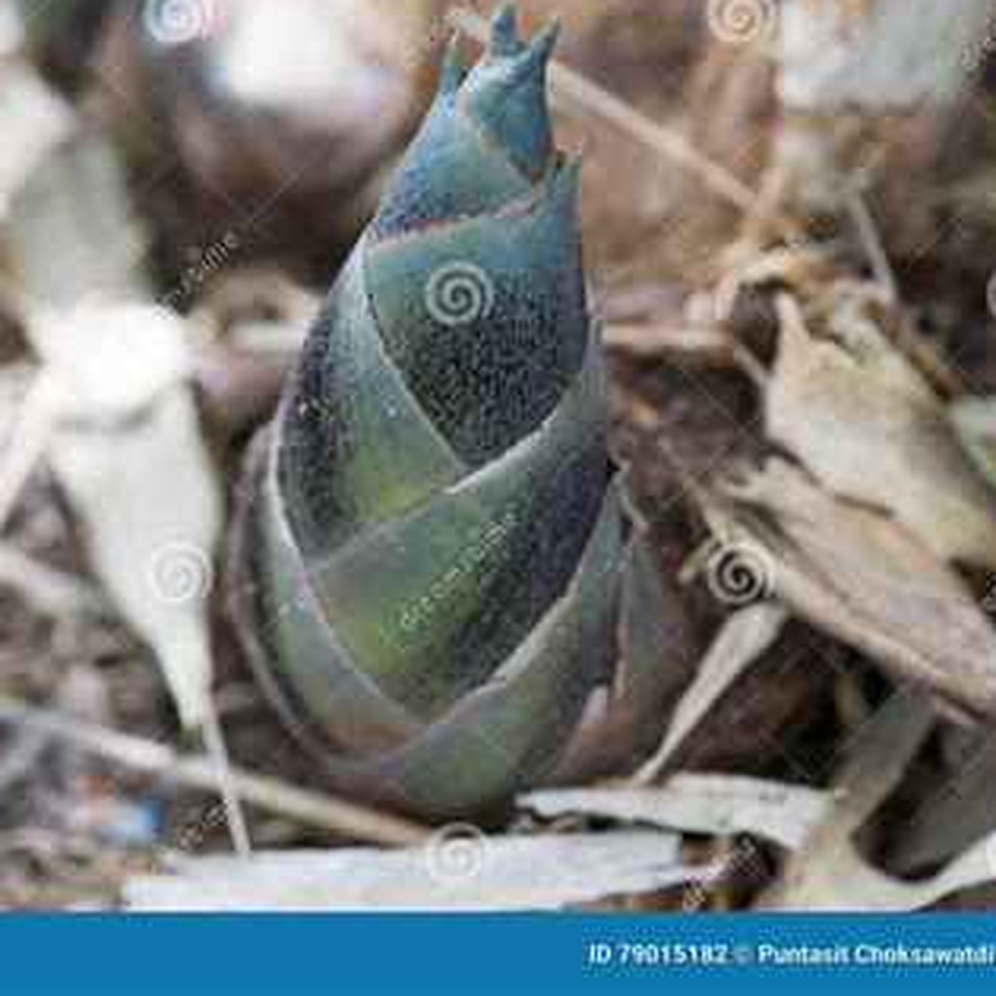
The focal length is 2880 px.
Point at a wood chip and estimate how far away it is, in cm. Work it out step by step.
Position in the image: (425, 877)
Edge pixels: (128, 890), (709, 871)
Span in the image = √((709 - 128)² + (890 - 871)²) = 581 px
Actual span ≈ 10.0 cm
Depth = focal length · actual span / span in the image = 2880 · 10.0 / 581 = 49.6 cm
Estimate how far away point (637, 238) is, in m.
0.529
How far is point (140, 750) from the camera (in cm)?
51.2
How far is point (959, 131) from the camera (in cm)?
52.6
